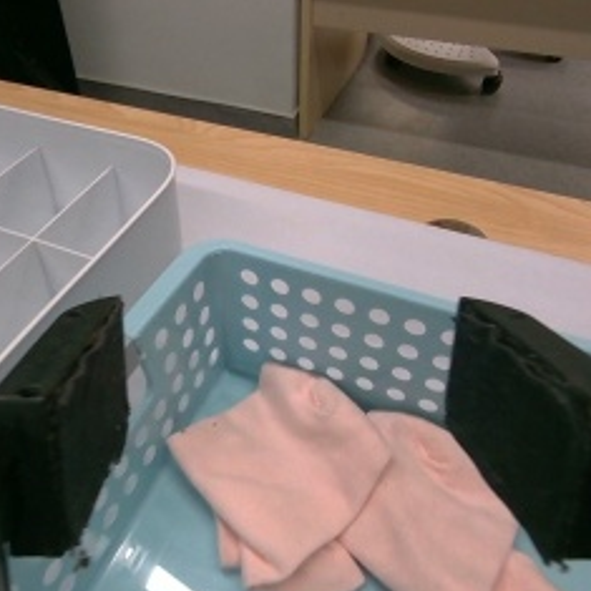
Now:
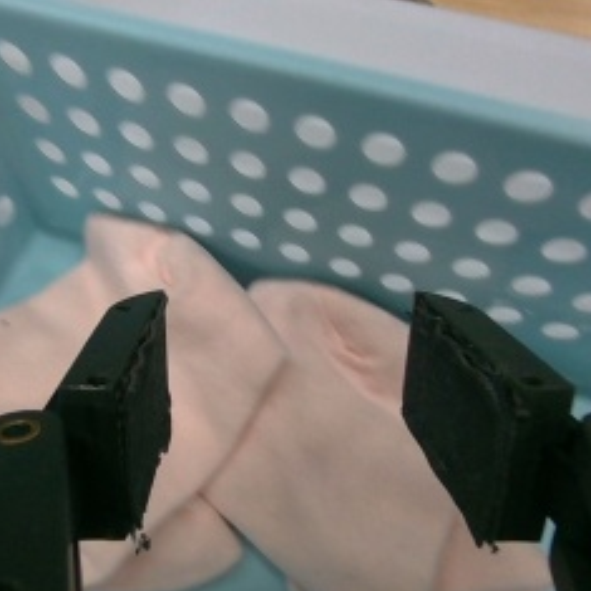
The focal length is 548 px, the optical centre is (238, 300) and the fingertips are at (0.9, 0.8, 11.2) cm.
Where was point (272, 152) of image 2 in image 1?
[389, 335]
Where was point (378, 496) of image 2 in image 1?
[453, 544]
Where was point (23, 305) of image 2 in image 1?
[222, 415]
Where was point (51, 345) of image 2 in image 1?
[242, 441]
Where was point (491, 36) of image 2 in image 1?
[524, 259]
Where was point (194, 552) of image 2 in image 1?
[335, 575]
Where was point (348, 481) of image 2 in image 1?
[434, 534]
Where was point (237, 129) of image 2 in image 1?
[371, 322]
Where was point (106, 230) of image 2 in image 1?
[278, 372]
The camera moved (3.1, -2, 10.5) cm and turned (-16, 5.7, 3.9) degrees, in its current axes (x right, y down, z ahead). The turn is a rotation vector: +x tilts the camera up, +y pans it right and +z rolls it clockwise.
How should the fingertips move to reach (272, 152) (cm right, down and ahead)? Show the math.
In image 1: (389, 335)
Lens distortion: small
Corrected for the turn = (389, 335) rotated by (16, -5.7, -3.9) degrees = (331, 172)
Disparity in x = 331 - 272 = 59 px
Pixels from centre = 331 - 238 = 93 px
Depth = (focal length · move right - pixels from centre · move ahead) / disparity = (548 · 3.1 - 93 · 10.5) / 59 = (1698.8 - 976.5) / 59 = 722.3 / 59 = 12.2 cm
Right of the camera = (x - centre x) · depth / focal length = (272 - 238) · 12.2 / 548 = 0.8 cm
Down from the camera = (y - centre y) · depth / focal length = (152 - 300) · 12.2 / 548 = -3.3 cm
From the fingertips = (right, down, depth) - fingertips = (0.8, -3.3, 12.2) - (0.9, 0.8, 11.2) = (-0.1, -4.1, 1.0) cm
If I closed now, would that point be between the fingertips? no
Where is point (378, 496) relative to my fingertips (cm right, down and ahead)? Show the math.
In image 1: (453, 544)
Lens distortion: small
Corrected for the turn = (453, 544) rotated by (16, -5.7, -3.9) degrees = (388, 361)
Disparity in y = 361 - 496 = -135 px
Pixels from centre = 361 - 300 = 61 px
Depth = (focal length · move down - pixels from centre · move ahead) / disparity = (548 · (-2) - 61 · 10.5) / (-135) = (-1096 - 640.5) / (-135) = -1736.5 / (-135) = 12.9 cm
Right of the camera = (x - centre x) · depth / focal length = (378 - 238) · 12.9 / 548 = 3.3 cm
Down from the camera = (y - centre y) · depth / focal length = (496 - 300) · 12.9 / 548 = 4.6 cm
From the fingertips = (right, down, depth) - fingertips = (3.3, 4.6, 12.9) - (0.9, 0.8, 11.2) = (2.4, 3.8, 1.7) cm
If I closed now, would that point be between the fingertips? no
